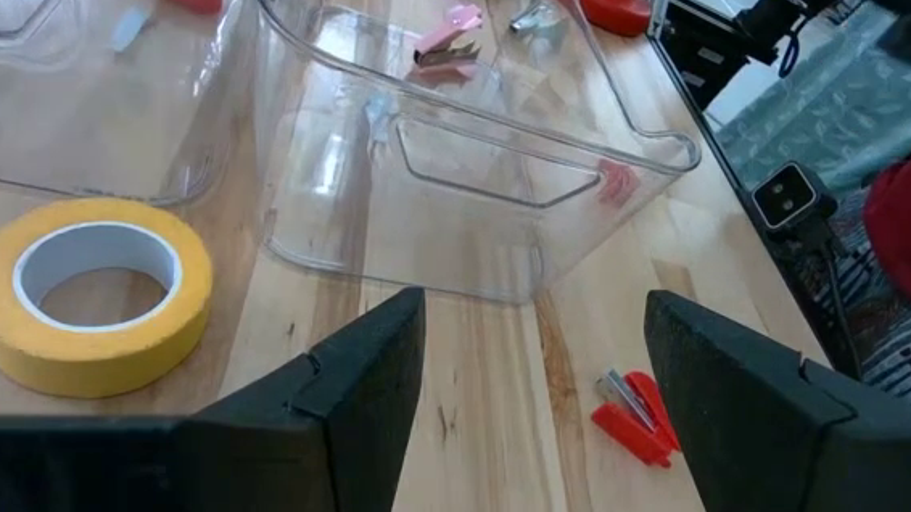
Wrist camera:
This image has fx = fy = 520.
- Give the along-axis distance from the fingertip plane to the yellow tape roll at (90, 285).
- ~7.1 cm
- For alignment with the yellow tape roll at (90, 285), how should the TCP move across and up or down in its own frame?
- 15.6 cm to the left and 2.7 cm down
